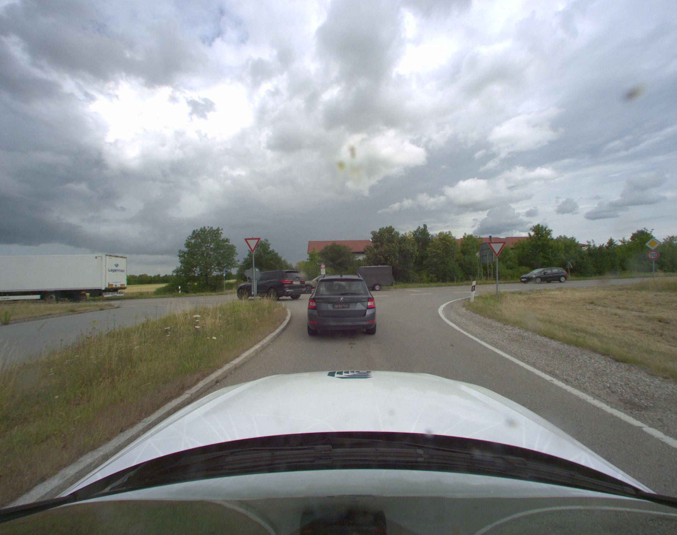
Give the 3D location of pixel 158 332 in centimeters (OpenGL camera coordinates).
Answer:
(-427, -152, -644)

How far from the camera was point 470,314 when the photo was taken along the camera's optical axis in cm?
890

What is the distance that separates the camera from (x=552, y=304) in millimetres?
10661

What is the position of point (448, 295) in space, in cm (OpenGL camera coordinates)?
(642, -159, -1525)

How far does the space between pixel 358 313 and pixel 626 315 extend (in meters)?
8.76

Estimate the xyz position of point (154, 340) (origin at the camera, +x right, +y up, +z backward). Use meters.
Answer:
(-3.92, -1.53, -5.79)

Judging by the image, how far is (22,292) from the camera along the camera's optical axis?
2194 centimetres

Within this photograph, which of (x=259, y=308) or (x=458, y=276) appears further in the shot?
(x=458, y=276)

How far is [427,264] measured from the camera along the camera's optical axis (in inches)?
1549

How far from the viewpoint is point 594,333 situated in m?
5.89

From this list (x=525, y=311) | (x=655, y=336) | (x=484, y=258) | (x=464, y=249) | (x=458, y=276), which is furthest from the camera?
(x=464, y=249)

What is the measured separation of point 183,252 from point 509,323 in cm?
3844

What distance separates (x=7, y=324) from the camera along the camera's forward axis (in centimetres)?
993

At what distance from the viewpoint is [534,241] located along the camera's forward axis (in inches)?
1512

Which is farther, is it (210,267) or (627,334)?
(210,267)

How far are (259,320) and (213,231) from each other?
1234 inches

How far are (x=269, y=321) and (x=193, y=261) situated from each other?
95.1 ft

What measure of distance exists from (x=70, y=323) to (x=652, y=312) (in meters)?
19.8

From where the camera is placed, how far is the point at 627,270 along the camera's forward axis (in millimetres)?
38675

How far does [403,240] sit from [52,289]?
35553 mm

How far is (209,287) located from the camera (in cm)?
3549

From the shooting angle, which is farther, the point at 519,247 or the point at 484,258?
the point at 519,247

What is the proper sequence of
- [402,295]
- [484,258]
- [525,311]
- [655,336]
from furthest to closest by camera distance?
1. [484,258]
2. [402,295]
3. [525,311]
4. [655,336]
